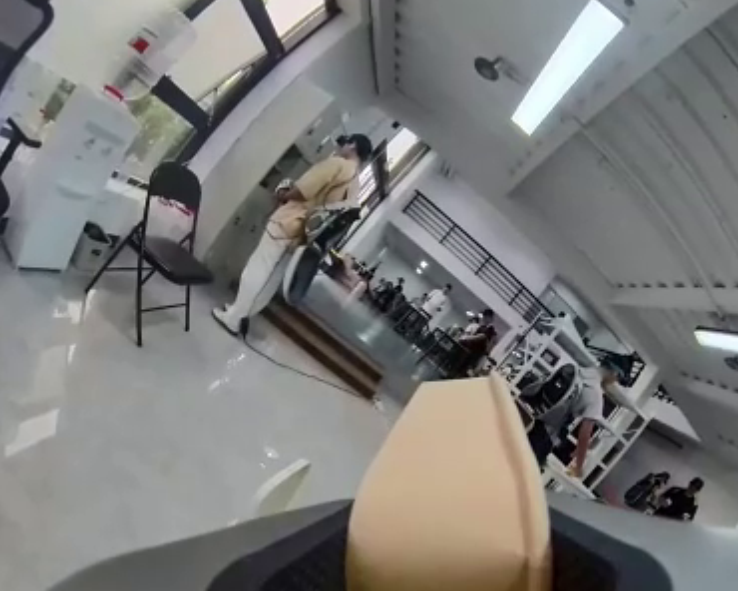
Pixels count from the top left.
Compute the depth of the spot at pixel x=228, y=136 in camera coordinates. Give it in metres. Approx. 2.255 m.
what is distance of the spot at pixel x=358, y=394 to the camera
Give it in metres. Approx. 2.667 m.
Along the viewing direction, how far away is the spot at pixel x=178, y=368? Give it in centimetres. Approx. 136.7 cm.
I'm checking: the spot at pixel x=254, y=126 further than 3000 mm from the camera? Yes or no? No.
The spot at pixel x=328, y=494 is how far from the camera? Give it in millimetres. Approx. 1236 mm.
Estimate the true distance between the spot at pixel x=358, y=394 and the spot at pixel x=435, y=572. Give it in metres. Approx. 2.735 m.
